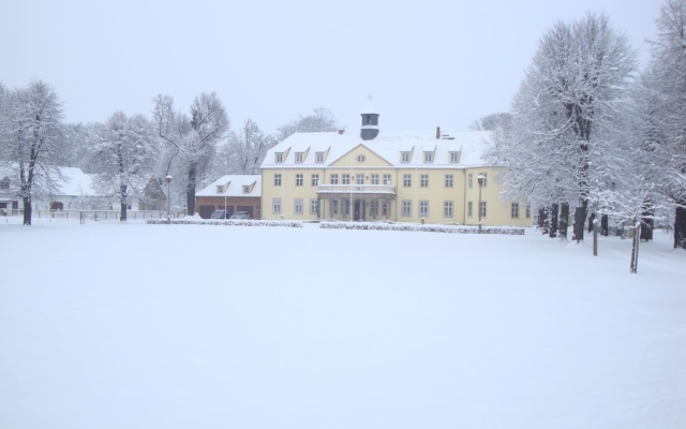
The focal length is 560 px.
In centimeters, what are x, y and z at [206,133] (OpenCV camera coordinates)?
(-1380, -817, 5650)

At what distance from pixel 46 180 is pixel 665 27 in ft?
129

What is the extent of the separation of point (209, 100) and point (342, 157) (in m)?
15.5

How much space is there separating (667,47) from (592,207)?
10.4 m

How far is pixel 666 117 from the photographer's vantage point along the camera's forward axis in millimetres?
24297

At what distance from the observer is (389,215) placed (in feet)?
171

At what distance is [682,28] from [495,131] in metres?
21.2

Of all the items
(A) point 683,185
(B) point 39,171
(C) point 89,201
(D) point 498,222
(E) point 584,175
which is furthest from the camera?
(C) point 89,201

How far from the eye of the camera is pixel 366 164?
5225 cm

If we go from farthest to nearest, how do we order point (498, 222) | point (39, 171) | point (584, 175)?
point (498, 222) → point (39, 171) → point (584, 175)

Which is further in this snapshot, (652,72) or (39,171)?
(39,171)

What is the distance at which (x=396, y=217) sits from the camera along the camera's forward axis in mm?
51875

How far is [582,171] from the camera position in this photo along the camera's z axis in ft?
89.2

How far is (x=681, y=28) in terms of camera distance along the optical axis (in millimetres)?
23500

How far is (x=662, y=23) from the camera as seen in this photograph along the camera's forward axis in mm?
24125

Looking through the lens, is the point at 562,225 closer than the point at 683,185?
No

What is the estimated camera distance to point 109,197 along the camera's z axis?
50031 mm

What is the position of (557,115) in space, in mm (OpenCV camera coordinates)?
(10823, -4993, 28188)

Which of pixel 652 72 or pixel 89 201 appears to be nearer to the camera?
pixel 652 72

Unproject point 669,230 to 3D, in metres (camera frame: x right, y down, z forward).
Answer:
(26.48, 1.26, 45.41)

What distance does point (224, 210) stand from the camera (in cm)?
5756

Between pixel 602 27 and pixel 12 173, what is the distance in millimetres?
40448

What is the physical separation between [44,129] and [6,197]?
5.98m
